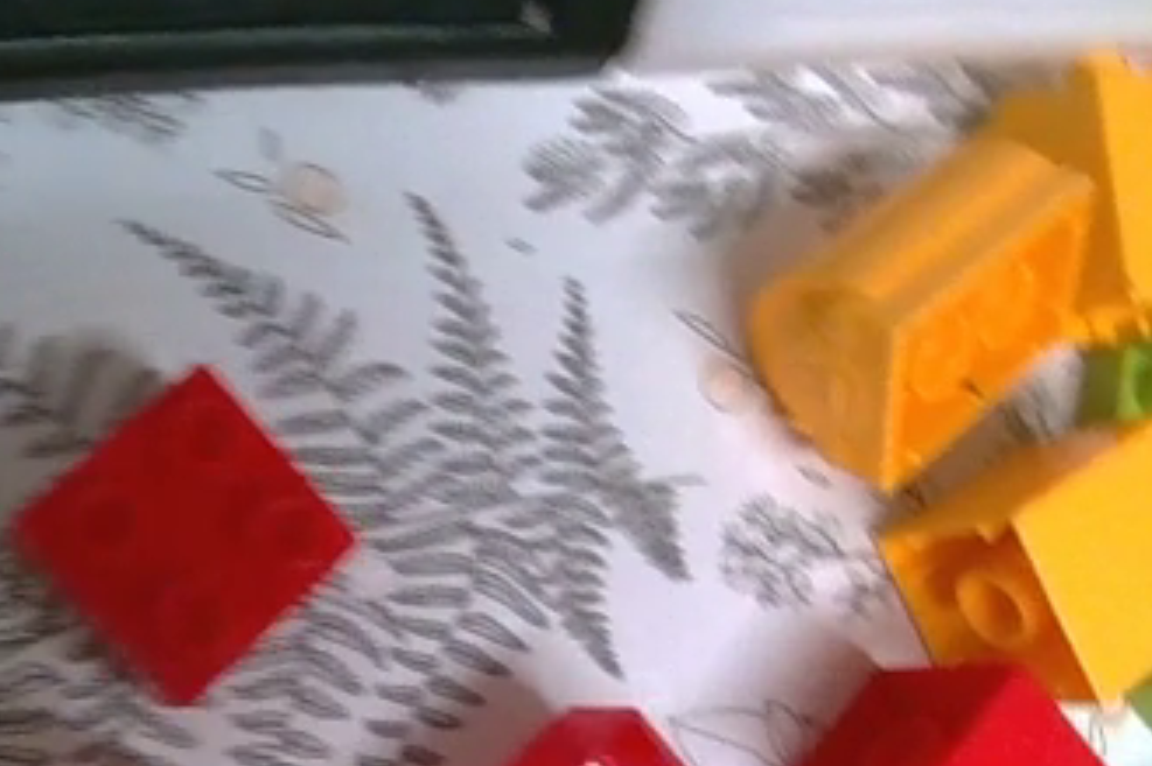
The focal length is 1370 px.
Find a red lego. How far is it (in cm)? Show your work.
Position in the image: (183, 536)
Opposite edges: (92, 620), (278, 450)
Apparent size = sqrt((278 - 92)^2 + (620 - 450)^2) = 252 px
Real size: about 3.1 cm
Depth = focal length * real size / apparent size = 1370 * 3.1 / 252 = 16.9 cm
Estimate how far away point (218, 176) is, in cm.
19.6
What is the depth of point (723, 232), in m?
0.22
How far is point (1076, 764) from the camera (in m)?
0.20
